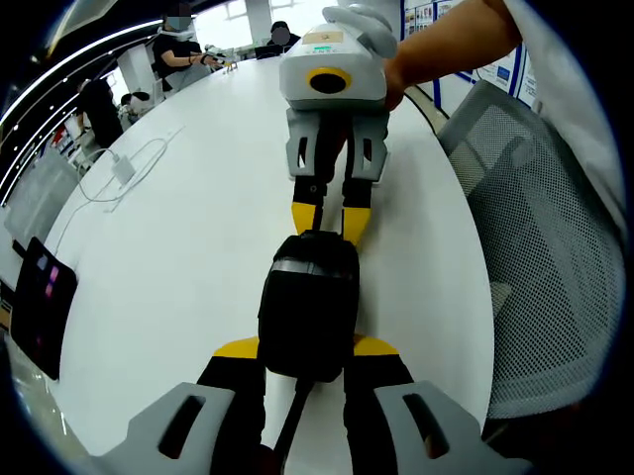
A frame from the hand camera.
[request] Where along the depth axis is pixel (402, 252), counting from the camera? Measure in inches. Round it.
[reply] About 7 inches
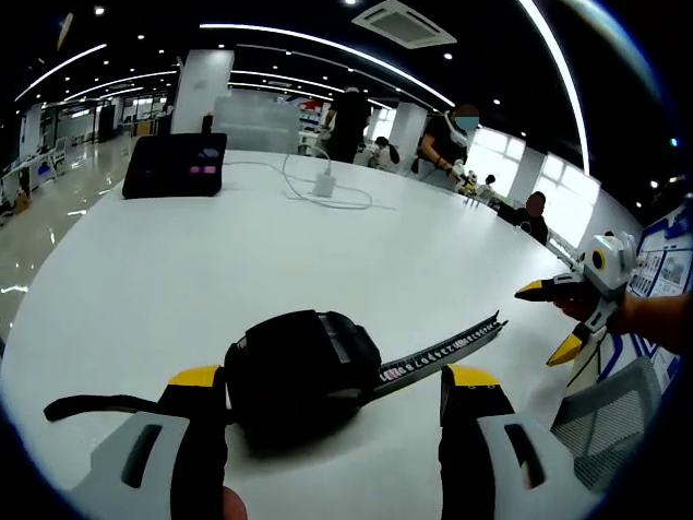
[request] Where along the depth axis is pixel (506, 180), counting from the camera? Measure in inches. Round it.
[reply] About 173 inches
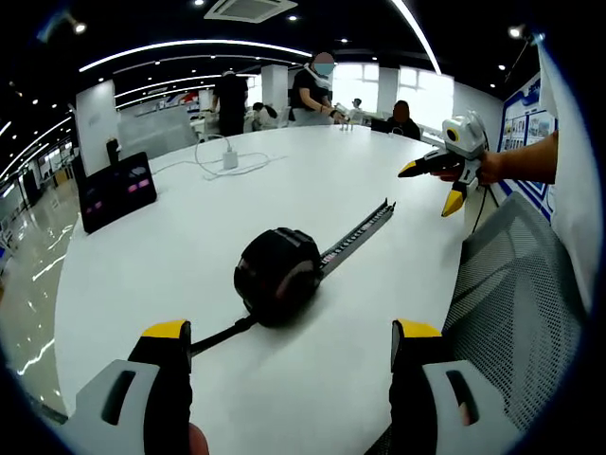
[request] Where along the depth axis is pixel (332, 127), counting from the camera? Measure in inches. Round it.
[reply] About 59 inches
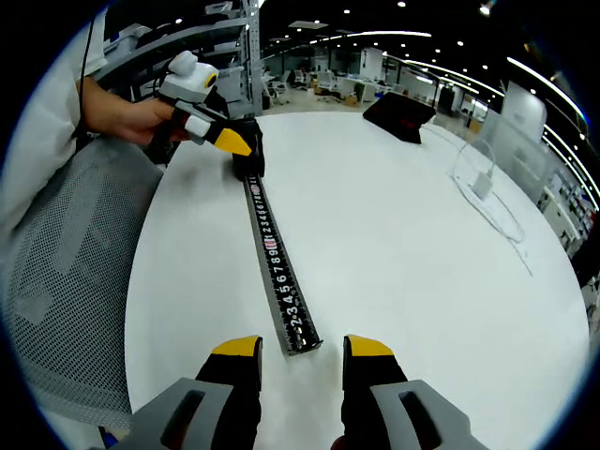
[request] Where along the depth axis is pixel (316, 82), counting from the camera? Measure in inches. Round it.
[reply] About 148 inches
